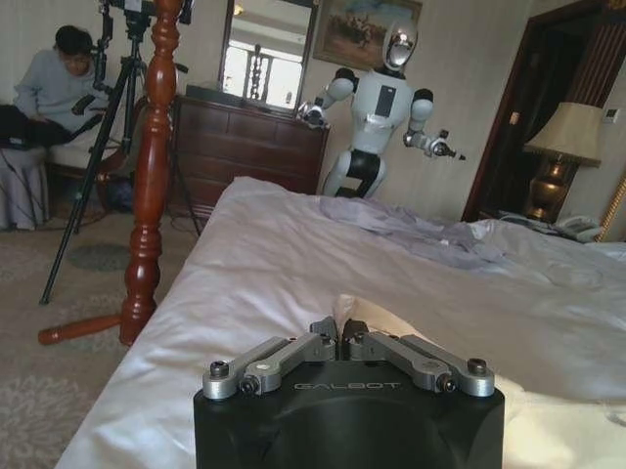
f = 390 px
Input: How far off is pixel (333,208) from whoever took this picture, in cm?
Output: About 133.1 centimeters.
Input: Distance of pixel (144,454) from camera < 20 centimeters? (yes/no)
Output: No
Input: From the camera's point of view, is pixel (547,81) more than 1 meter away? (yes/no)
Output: Yes
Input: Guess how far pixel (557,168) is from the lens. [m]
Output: About 2.389 meters from the camera.
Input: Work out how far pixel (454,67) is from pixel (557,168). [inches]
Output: ~58.4 inches
